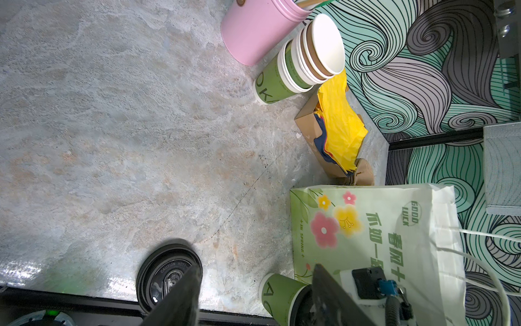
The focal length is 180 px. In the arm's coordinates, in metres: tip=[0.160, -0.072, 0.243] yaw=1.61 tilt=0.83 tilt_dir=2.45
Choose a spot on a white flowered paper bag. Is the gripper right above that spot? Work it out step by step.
White flowered paper bag: at (359, 226)
Where the gripper would land: (168, 216)
Gap right in the picture: about 0.271 m
Gap up in the picture: about -0.024 m
Picture right, in the arm's axes = (cos(yaw), sin(yaw)) = (cos(1.61), sin(1.61)) = (-0.039, 0.999)
Picture up, in the arm's axes = (-sin(yaw), cos(yaw)) = (-0.999, -0.039)
Move = gap right * picture right + gap up * picture up = 0.271 * (-0.039, 0.999) + (-0.024) * (-0.999, -0.039) = (0.013, 0.272) m
New position = tip + move = (0.160, -0.072) + (0.013, 0.272) = (0.173, 0.200) m
Distance to move = sqrt(0.013^2 + 0.272^2) = 0.272 m
Lined up (within 0.02 m)? 0.272 >= 0.02, so no
